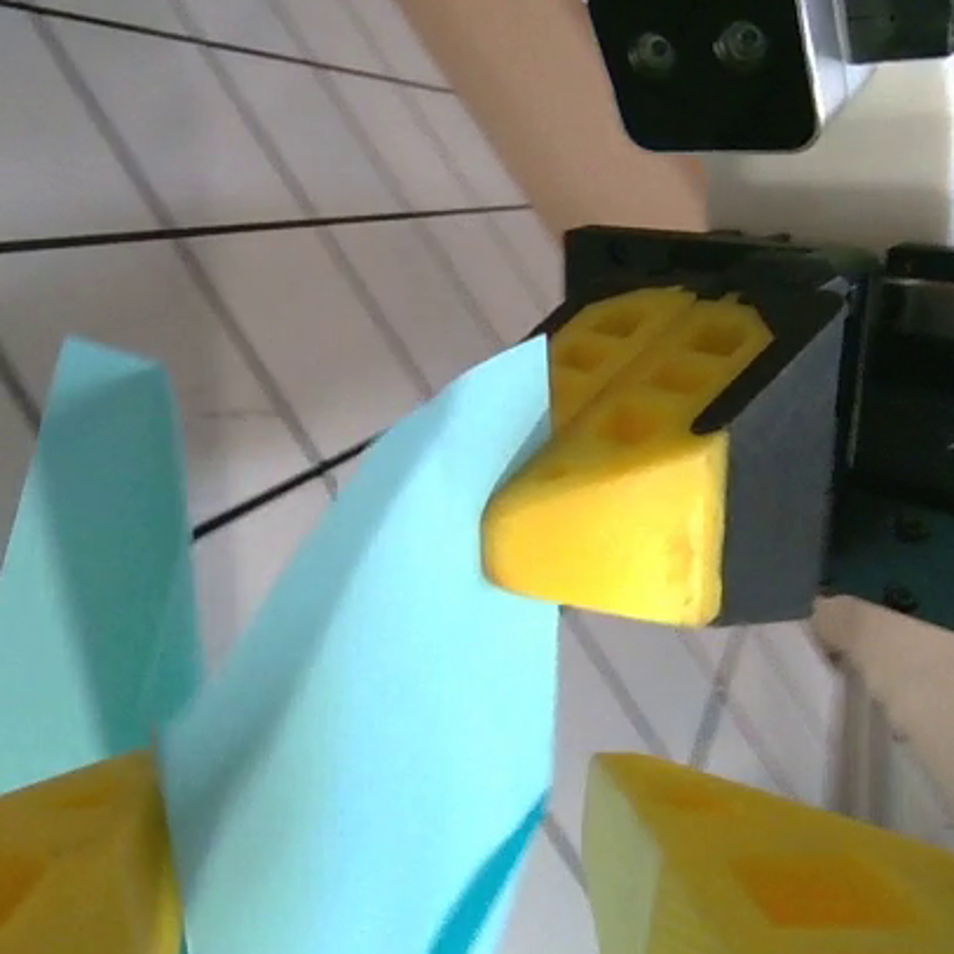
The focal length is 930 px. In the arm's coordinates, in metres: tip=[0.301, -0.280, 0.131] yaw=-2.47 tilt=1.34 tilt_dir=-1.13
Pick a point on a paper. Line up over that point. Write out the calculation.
Paper: at (376, 713)
Spot straight below the gripper: (311, 830)
Gap right in the picture: about 0.009 m
Gap up in the picture: about 0.017 m
Picture right, in the arm's axes = (cos(yaw), sin(yaw)) = (cos(-2.47), sin(-2.47)) = (-0.783, -0.622)
Picture up, in the arm's axes = (-sin(yaw), cos(yaw)) = (0.622, -0.783)
Move = gap right * picture right + gap up * picture up = 0.009 * (-0.783, -0.622) + 0.017 * (0.622, -0.783) = (0.004, -0.019) m
New position = tip + move = (0.301, -0.280) + (0.004, -0.019) = (0.305, -0.299) m
Length of the move = sqrt(0.004^2 + (-0.019)^2) = 0.019 m
Lined up to begin with (within 0.02 m)? 0.019 < 0.02, so yes
